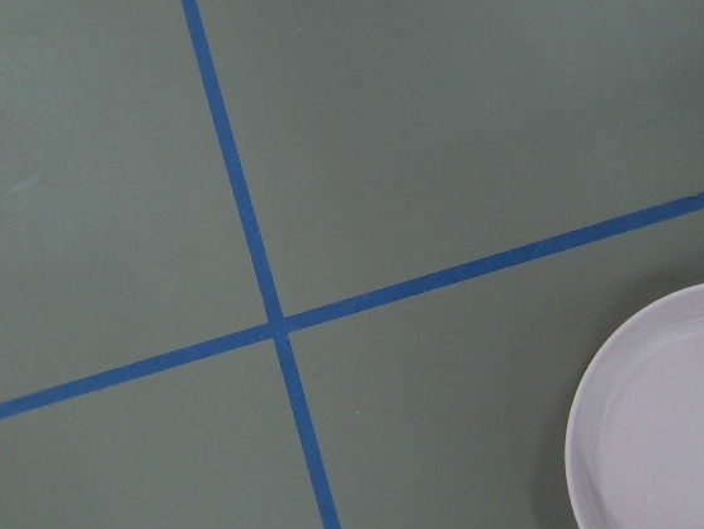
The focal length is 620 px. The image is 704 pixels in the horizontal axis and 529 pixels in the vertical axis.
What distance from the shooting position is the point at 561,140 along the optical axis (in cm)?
37.1

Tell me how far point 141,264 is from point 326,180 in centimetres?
12.9

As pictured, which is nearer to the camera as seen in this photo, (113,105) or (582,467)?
(582,467)

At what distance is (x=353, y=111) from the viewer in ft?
1.301

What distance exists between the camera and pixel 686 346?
0.336m

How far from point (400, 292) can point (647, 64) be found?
20.9cm

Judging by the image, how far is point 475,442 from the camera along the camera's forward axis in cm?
35.7

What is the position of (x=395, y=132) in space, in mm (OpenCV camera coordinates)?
(27, -83, 390)

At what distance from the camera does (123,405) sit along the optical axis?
1.305 ft

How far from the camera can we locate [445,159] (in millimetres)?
382

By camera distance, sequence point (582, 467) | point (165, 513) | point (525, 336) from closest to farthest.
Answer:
point (582, 467) → point (525, 336) → point (165, 513)

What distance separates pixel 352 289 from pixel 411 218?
0.187 feet

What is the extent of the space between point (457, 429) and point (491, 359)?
0.045 metres

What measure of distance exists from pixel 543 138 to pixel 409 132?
84 millimetres

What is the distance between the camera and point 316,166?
39.6 centimetres

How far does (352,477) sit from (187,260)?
16.8 cm

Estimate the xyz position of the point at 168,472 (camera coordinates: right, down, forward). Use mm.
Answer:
(-110, 126, 387)

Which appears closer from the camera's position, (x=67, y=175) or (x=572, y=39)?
(x=572, y=39)

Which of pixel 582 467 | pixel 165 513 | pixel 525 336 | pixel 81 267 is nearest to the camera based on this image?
pixel 582 467

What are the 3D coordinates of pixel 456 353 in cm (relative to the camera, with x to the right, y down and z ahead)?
(6.2, 5.3, 36.6)

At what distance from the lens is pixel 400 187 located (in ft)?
1.262

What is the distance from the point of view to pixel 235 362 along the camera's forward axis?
0.389m

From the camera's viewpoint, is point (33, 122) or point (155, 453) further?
point (33, 122)
